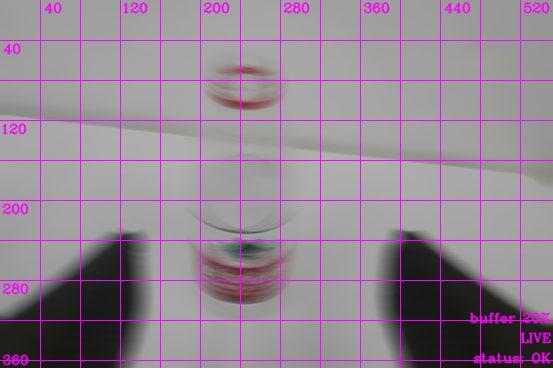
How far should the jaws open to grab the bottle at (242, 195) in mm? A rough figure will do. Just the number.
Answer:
62
